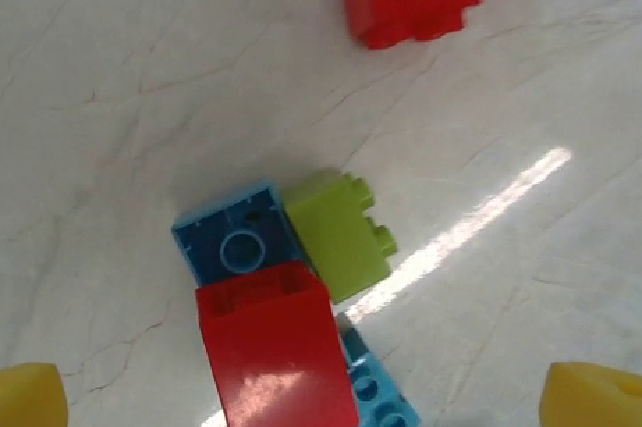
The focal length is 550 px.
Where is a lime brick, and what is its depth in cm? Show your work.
Pixel: (339, 232)
Edge pixels: (303, 249), (371, 217)
Apparent size = √((371 - 303)² + (249 - 217)²) = 75 px
Real size ≈ 2.1 cm
Distance = focal length · real size / apparent size = 550 · 2.1 / 75 = 15.4 cm
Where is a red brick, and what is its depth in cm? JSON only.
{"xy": [276, 365], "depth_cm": 13.1}
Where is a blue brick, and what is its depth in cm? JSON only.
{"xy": [234, 244], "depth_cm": 16.0}
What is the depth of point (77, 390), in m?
0.179
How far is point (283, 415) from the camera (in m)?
0.132
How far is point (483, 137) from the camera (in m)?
0.189
